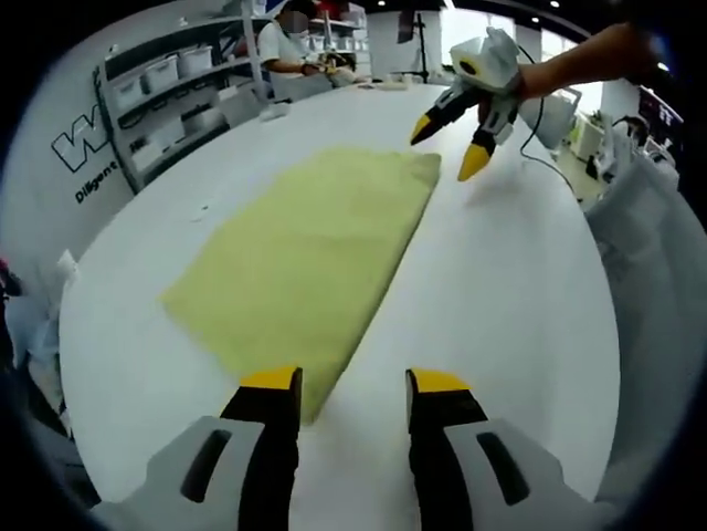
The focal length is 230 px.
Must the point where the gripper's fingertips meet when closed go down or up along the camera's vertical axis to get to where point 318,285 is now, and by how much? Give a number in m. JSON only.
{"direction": "up", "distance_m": 0.033}

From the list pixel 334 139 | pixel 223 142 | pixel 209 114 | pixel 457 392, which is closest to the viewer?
pixel 457 392

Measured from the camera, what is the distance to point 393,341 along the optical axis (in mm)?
161

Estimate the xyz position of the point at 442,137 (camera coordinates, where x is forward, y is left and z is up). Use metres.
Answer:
(0.430, -0.182, 0.274)

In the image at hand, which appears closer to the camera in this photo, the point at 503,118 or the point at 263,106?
the point at 503,118

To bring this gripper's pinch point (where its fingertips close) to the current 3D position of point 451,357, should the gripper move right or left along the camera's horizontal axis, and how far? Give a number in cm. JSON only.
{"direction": "right", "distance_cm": 6.8}

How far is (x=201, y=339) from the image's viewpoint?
0.168 m

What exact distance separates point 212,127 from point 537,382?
2443 mm

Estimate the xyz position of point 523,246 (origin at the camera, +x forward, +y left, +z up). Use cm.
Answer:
(20.7, -17.8, 2.0)

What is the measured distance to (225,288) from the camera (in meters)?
0.200

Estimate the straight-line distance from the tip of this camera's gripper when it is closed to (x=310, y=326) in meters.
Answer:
0.053

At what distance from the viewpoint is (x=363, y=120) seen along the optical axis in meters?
0.563

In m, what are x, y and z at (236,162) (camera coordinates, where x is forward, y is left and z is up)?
(0.453, 0.279, 0.237)

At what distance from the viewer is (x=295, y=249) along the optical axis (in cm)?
22.5

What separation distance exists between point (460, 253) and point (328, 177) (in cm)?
21.1

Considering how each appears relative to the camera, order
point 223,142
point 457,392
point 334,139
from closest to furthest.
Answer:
1. point 457,392
2. point 334,139
3. point 223,142

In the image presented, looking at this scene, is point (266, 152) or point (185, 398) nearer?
point (185, 398)

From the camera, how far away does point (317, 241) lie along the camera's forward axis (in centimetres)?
22.9

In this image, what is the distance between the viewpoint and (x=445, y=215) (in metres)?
0.248

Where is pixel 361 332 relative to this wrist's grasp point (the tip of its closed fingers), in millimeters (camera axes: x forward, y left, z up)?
(42, -5, 1)

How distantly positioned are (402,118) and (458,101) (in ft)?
1.210

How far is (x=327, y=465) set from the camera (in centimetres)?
10.5

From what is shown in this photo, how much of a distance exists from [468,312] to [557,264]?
0.438 ft

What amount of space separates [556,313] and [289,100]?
1.532m

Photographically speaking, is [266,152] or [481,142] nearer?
[481,142]

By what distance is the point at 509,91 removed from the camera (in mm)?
175

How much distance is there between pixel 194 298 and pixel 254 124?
87.7 cm
